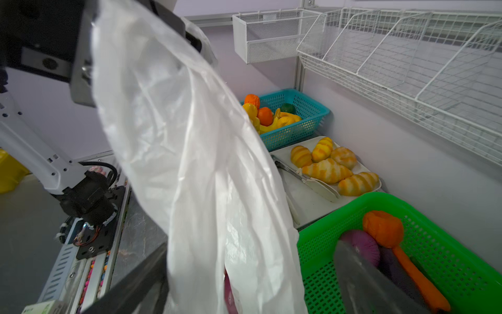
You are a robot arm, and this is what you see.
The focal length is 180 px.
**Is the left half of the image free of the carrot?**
yes

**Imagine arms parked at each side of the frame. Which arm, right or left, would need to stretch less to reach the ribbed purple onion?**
right

